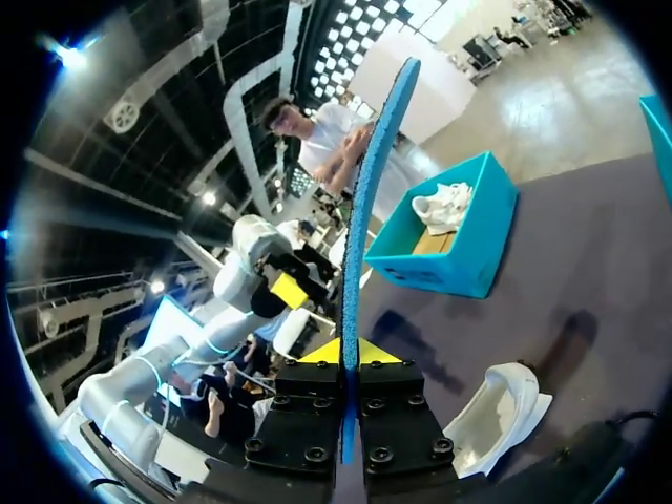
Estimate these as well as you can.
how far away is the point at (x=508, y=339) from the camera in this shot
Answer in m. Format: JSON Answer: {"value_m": 0.27}
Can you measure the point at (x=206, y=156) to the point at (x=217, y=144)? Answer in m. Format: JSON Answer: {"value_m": 0.44}
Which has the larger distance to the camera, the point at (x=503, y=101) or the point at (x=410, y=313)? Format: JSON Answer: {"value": "point at (x=503, y=101)"}
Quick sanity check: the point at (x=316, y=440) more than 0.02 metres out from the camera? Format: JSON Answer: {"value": true}
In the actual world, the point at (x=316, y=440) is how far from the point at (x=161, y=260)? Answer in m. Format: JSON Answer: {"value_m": 6.80}
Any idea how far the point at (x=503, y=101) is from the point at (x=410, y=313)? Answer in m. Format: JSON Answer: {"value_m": 4.22}
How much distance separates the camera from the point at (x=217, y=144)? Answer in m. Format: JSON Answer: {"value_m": 4.31}
